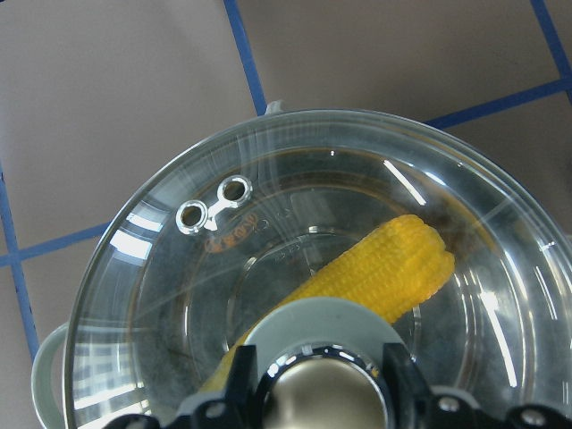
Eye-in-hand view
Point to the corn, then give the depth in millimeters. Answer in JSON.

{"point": [392, 268], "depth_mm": 230}

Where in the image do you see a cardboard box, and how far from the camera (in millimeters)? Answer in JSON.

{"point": null, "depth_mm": null}

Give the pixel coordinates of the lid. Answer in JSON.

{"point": [268, 232]}

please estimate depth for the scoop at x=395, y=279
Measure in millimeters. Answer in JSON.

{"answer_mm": null}

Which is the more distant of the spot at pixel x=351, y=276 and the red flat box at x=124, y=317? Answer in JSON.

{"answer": null}

